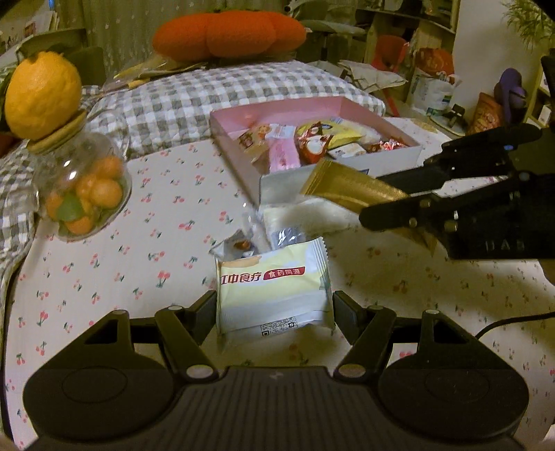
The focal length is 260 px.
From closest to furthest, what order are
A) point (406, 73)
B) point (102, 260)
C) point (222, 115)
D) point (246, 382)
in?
point (246, 382) < point (102, 260) < point (222, 115) < point (406, 73)

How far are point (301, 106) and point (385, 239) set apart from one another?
0.285 metres

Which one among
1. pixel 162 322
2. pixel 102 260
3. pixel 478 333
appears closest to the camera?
pixel 162 322

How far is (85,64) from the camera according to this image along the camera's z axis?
0.470 meters

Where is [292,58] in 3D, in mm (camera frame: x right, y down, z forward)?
(45, -461, 560)

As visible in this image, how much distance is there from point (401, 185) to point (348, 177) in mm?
38

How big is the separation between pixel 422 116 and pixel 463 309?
5.515 feet

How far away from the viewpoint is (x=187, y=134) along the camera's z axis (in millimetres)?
361

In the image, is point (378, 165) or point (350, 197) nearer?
point (350, 197)

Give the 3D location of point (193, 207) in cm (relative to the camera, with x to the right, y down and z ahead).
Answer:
(-9.1, -3.1, 27.7)

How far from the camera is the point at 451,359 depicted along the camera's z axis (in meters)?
0.054

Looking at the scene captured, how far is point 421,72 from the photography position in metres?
1.236

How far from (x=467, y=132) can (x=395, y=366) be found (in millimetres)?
1819

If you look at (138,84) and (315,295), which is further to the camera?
(138,84)

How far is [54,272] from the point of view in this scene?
0.209m

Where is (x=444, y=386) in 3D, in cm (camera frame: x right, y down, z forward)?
(4.2, 3.8, 4.5)

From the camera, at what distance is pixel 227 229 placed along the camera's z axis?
0.256 m

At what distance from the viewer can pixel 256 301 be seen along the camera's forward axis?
14.3cm

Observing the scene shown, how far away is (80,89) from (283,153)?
9.94 inches

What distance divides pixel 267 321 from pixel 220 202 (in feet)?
0.577

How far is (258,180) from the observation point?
24.0cm

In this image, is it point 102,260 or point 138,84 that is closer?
point 102,260

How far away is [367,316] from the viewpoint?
105 mm
